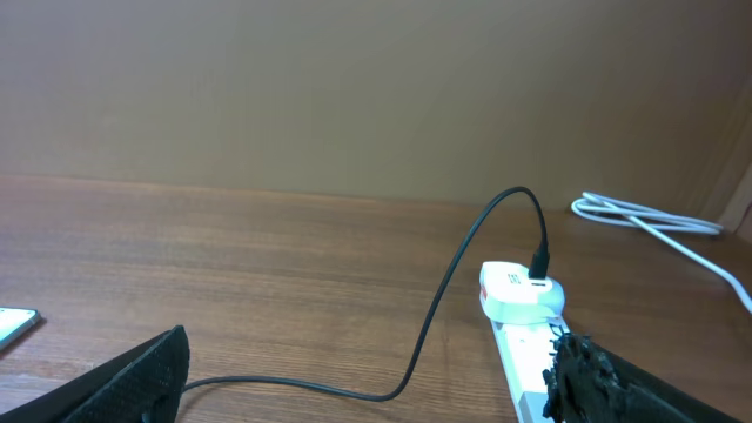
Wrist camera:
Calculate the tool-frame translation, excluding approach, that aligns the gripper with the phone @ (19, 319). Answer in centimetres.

Shift 31.3 cm left and 15.5 cm down.

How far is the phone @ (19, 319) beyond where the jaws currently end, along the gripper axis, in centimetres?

Roughly 18.9 cm ahead of the tips.

